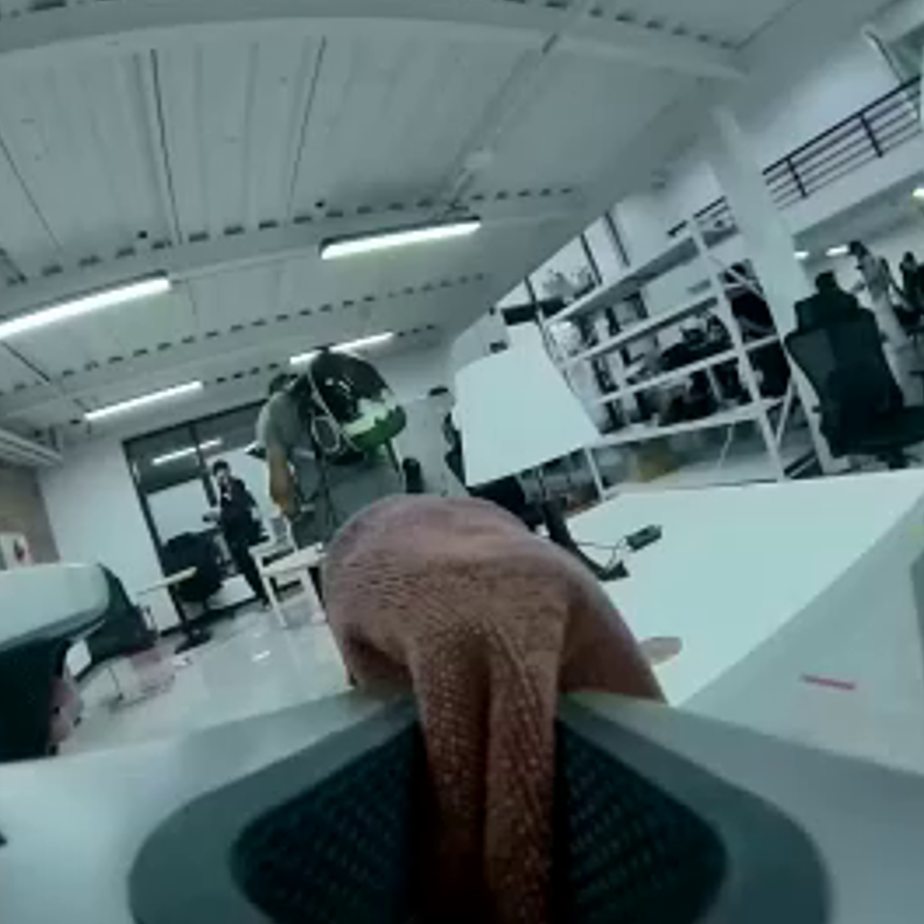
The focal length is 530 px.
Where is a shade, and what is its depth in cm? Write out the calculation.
Location: (519, 414)
Edge pixels: (496, 355), (535, 464)
Apparent size = √((535 − 496)² + (464 − 355)²) = 116 px
Physical size ≈ 17.1 cm
Distance = focal length × physical size ÷ apparent size = 530 × 17.1 ÷ 116 = 78.1 cm
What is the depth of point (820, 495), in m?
0.740
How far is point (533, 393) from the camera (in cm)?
75.5
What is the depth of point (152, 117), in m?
2.018
